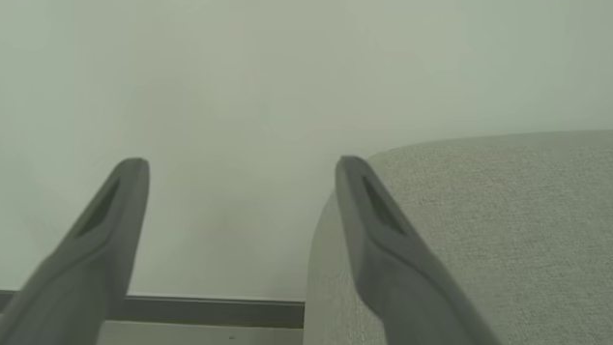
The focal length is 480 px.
### At what distance from the camera does the surface at x=361, y=247 appear? Answer in cm.
9.3 centimeters.

### What's the distance to the surface at x=310, y=59 from the camera position? Answer in cm.
45.9 centimeters.

### Estimate how far from the lens the surface at x=415, y=193 is. Answer in cm.
36.0 centimeters.

### What's the distance from my viewpoint to the surface at x=574, y=330? Answer in cm.
24.0 centimeters.

